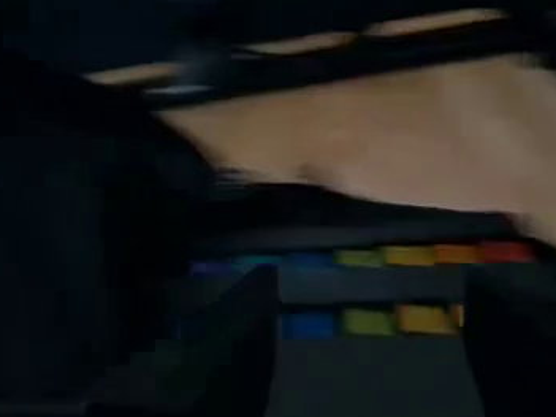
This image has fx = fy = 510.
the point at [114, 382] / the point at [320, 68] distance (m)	0.59
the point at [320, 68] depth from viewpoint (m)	0.61
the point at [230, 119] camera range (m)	0.59
